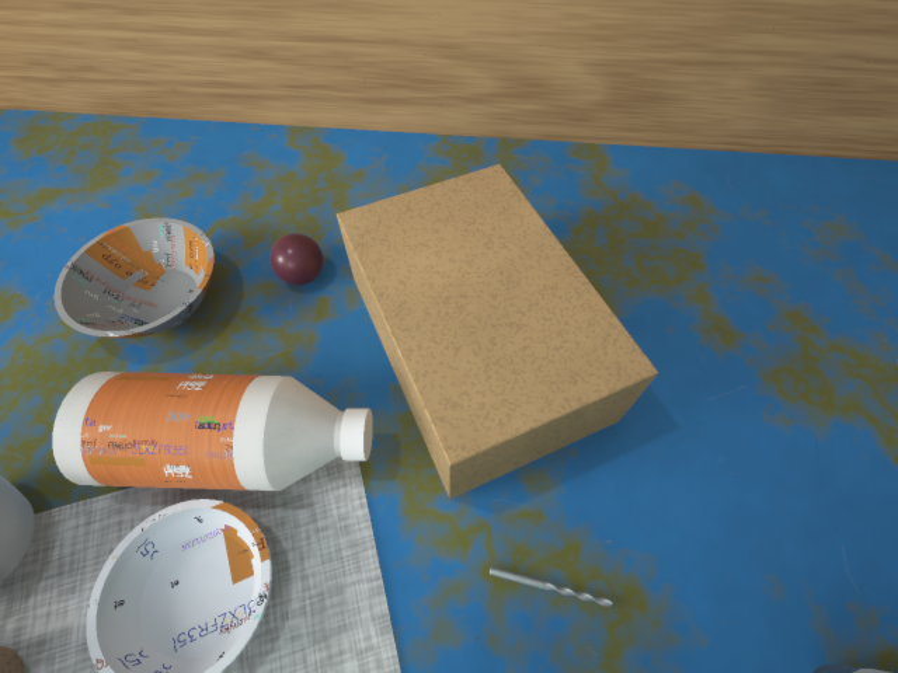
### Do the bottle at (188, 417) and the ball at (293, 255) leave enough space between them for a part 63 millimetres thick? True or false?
True.

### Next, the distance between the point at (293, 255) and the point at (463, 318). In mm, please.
151

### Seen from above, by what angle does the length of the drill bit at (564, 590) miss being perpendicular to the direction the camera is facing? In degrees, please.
14

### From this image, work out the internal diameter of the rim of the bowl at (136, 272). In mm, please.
99

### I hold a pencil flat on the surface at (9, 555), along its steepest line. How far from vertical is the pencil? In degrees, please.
14

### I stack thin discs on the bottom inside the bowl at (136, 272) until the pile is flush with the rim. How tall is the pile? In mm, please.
31

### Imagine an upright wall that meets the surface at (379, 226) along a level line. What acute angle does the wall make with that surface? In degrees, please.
90

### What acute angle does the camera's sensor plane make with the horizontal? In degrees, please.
31

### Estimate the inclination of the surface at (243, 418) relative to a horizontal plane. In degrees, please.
8

